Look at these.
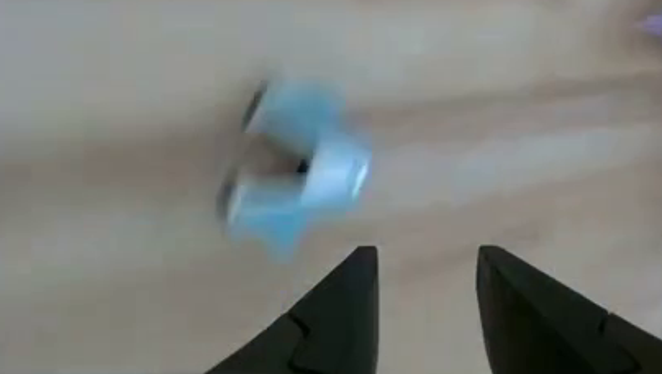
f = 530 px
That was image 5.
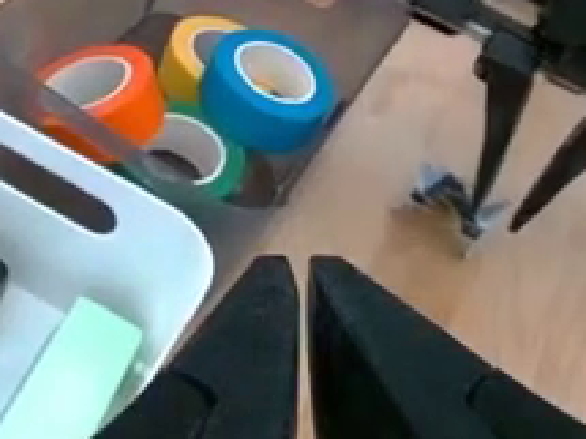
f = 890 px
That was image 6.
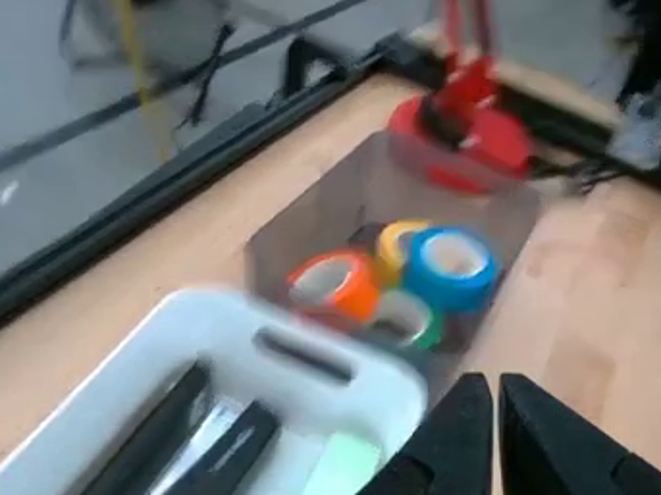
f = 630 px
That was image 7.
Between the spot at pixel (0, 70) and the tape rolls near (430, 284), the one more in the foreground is the tape rolls near (430, 284).
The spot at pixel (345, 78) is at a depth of 67.7 centimeters.
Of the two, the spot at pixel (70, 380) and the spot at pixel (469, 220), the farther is the spot at pixel (469, 220).
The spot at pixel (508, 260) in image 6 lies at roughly 48.6 centimeters from the camera.
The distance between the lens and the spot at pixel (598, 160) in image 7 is 62.1 centimeters.
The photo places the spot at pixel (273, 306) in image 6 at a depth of 9.0 centimeters.
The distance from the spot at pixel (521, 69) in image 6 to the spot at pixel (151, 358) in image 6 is 22.8 centimeters.
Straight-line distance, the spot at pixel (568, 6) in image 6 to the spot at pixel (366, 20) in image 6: 11.2 centimeters.
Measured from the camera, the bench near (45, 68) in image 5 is 15.4 centimeters away.
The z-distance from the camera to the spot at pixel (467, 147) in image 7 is 57.3 centimeters.
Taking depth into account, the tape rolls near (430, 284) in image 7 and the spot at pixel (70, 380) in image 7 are 21.9 centimeters apart.
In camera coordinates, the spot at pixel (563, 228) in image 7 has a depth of 55.5 centimeters.
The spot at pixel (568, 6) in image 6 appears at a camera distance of 40.5 centimeters.
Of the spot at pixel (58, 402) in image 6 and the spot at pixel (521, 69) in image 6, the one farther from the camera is the spot at pixel (521, 69) in image 6.
